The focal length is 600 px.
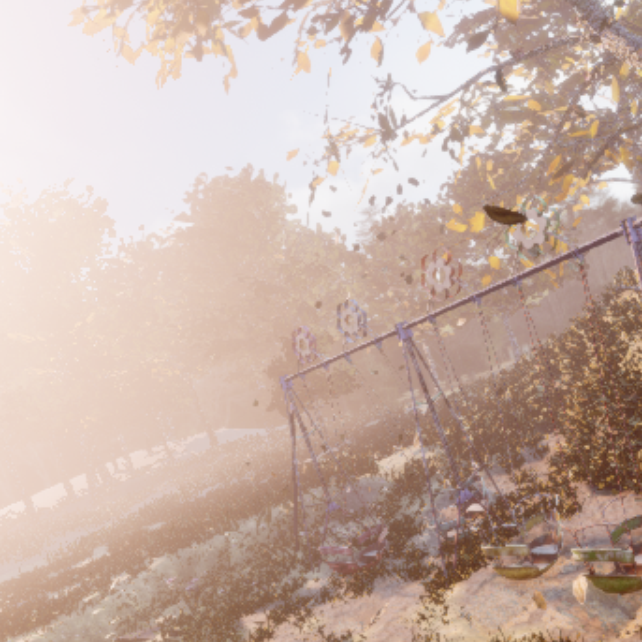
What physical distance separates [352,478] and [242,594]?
9.18 m

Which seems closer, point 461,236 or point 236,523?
point 236,523

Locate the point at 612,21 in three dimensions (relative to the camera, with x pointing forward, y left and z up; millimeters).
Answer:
(20658, -9676, 9649)

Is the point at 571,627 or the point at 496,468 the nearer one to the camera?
the point at 571,627

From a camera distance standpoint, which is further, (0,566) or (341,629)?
(0,566)

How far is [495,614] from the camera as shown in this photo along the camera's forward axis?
11418 millimetres

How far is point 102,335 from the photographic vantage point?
218ft

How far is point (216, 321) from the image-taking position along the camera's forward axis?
55.4 m

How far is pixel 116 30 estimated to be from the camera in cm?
2693

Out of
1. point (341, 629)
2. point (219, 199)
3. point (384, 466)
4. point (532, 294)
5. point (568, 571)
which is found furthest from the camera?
point (219, 199)

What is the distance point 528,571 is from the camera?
11842 millimetres

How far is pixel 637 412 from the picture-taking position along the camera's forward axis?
16.0m

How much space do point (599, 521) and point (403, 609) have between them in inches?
213

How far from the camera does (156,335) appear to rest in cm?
7057

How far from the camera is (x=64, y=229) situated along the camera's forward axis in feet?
240

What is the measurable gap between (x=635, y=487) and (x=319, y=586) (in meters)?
9.12

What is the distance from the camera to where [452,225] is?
28298mm

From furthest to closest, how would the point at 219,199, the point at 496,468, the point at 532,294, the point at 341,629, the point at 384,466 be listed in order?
the point at 219,199 > the point at 532,294 > the point at 384,466 > the point at 496,468 > the point at 341,629

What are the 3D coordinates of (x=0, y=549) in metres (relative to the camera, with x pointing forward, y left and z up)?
(49.75, 26.88, -19.57)

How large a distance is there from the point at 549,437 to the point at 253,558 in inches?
517

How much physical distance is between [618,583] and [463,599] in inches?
142

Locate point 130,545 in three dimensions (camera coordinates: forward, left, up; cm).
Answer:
(2975, 966, -1160)

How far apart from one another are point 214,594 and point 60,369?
59286mm
